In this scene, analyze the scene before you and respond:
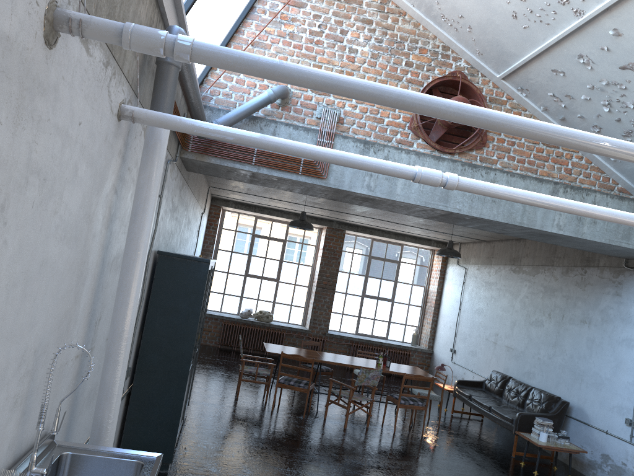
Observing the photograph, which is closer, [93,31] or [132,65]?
[93,31]

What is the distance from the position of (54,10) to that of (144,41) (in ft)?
1.11

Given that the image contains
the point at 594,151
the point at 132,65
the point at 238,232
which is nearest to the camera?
the point at 594,151

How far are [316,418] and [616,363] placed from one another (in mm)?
4763

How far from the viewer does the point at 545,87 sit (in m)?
6.68

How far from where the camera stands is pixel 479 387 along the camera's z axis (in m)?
11.4

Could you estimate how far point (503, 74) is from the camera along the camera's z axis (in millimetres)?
6935

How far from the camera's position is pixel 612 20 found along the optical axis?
519 cm

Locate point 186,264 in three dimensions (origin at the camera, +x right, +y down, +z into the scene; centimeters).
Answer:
(-141, 28, 592)

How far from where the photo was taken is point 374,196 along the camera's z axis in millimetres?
6865

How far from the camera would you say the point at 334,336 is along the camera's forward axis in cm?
1502

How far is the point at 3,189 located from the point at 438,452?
7922 mm

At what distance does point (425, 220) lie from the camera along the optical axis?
11861mm

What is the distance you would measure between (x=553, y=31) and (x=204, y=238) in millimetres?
10641

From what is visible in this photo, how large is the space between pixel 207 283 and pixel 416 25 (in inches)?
168

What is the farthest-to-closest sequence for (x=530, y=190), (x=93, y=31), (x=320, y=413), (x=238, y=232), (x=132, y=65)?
1. (x=238, y=232)
2. (x=320, y=413)
3. (x=530, y=190)
4. (x=132, y=65)
5. (x=93, y=31)

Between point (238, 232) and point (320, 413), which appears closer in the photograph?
point (320, 413)

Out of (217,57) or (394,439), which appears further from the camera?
(394,439)

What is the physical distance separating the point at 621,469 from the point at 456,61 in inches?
245

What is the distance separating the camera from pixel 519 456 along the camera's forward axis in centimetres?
900

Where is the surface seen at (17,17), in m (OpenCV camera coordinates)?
(-0.98, -0.72, 1.79)

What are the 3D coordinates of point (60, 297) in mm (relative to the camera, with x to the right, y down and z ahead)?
(-1326, 309, 2843)

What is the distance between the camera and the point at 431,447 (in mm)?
8583
